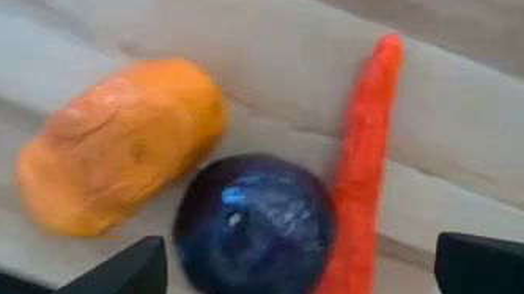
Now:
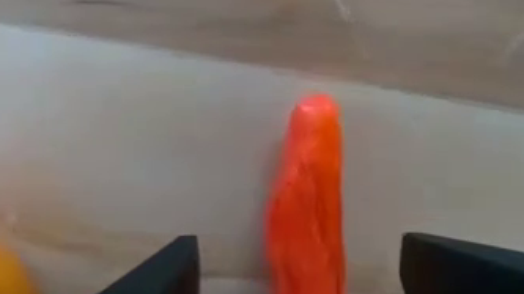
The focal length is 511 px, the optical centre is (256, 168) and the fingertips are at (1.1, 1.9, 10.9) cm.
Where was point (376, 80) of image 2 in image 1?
[426, 38]
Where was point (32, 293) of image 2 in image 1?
[220, 121]
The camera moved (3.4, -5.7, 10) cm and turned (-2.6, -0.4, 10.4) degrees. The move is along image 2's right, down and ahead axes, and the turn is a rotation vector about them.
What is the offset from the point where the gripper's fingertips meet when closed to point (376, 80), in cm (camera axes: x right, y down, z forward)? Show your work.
Match in image 1: (426, 38)
Lens distortion: small
Without the rotation = (426, 38) rotated by (2.6, 0.4, -10.4) degrees = (404, -17)
Parallax in y = -17 - 80 = -97 px
Pixels from centre = -17 - 168 = -185 px
Depth = (focal length * move down - pixels from centre * move ahead) / parallax = (511 * (-5.7) - (-185) * 10) / (-97) = (-2912.7 - (-1850)) / (-97) = -1062.7 / (-97) = 11.0 cm
Right of the camera = (x - centre x) * depth / focal length = (376 - 256) * 11.0 / 511 = 2.6 cm
Down from the camera = (y - centre y) * depth / focal length = (80 - 168) * 11.0 / 511 = -1.9 cm
From the fingertips = (right, down, depth) - fingertips = (2.6, -1.9, 11.0) - (1.1, 1.9, 10.9) = (1.5, -3.8, 0.1) cm
Between the fingers? no
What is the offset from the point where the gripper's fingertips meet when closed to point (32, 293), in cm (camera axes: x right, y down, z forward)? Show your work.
Match in image 1: (220, 121)
Lens distortion: small
Without the rotation = (220, 121) rotated by (2.6, 0.4, -10.4) degrees = (213, 105)
Parallax in y = 105 - 293 = -188 px
Pixels from centre = 105 - 168 = -63 px
Depth = (focal length * move down - pixels from centre * move ahead) / parallax = (511 * (-5.7) - (-63) * 10) / (-188) = (-2912.7 - (-630)) / (-188) = -2282.7 / (-188) = 12.1 cm
Right of the camera = (x - centre x) * depth / focal length = (32 - 256) * 12.1 / 511 = -5.3 cm
Down from the camera = (y - centre y) * depth / focal length = (293 - 168) * 12.1 / 511 = 3.0 cm
From the fingertips = (right, down, depth) - fingertips = (-5.3, 3.0, 12.1) - (1.1, 1.9, 10.9) = (-6.4, 1.1, 1.2) cm
Between the fingers? no
